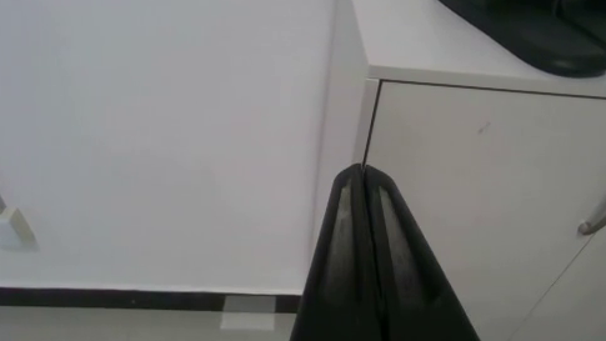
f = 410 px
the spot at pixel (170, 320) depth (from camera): 0.994 meters
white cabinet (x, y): (480, 204)
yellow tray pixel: yellow tray not found
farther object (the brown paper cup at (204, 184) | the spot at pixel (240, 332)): can't see any brown paper cup
